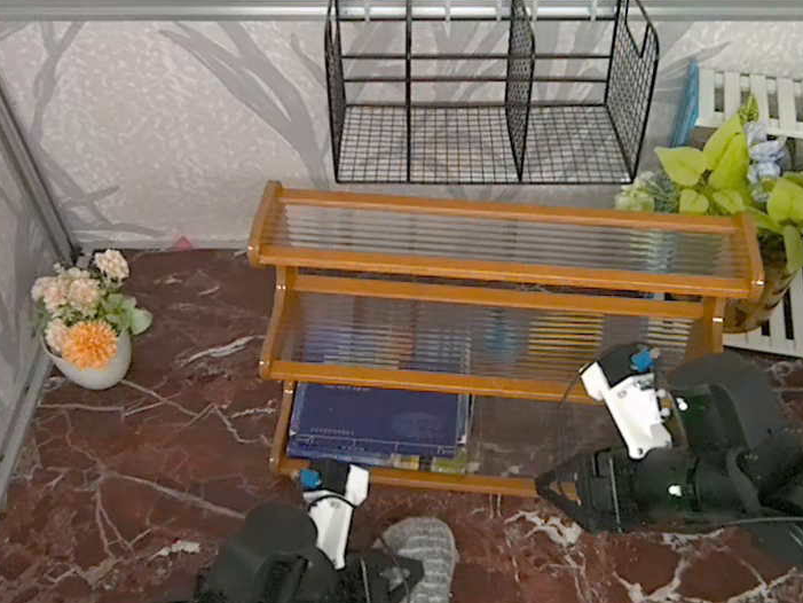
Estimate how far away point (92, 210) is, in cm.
122.0
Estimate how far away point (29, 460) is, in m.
1.015
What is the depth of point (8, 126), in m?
1.071
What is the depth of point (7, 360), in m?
1.127
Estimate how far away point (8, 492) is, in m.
0.990
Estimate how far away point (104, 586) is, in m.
0.912
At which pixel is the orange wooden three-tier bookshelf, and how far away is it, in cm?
(409, 339), 107.6 cm
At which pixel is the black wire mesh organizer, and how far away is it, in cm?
(466, 84), 107.2 cm
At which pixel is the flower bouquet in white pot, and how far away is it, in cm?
(86, 316), 99.7 cm
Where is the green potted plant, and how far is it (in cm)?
(737, 167), 94.3 cm
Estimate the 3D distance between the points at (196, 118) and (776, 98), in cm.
72.9
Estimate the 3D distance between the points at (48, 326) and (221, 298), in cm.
24.0
